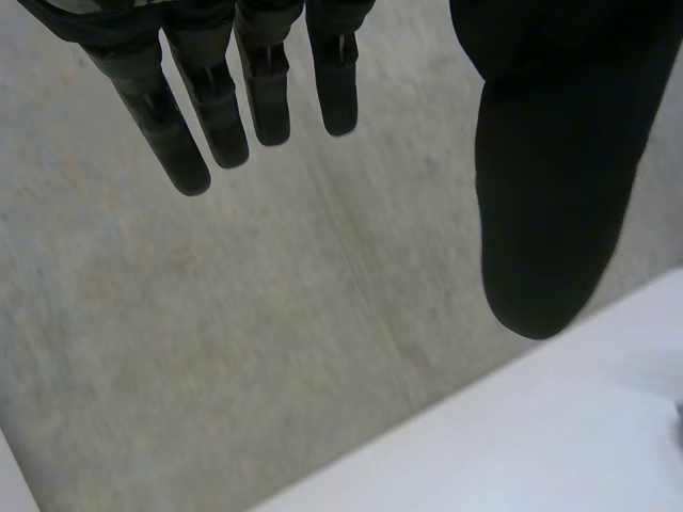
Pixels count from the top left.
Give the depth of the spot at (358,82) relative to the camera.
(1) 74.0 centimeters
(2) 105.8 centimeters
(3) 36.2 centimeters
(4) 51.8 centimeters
1
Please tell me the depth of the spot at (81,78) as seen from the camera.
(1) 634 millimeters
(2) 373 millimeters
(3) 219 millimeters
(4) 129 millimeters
1
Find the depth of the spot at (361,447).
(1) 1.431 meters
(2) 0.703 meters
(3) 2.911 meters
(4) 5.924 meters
2
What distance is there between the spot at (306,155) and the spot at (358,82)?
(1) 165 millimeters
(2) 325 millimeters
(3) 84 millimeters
1
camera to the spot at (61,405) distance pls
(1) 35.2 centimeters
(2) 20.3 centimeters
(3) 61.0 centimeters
3
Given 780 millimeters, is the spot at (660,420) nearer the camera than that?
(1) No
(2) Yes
2
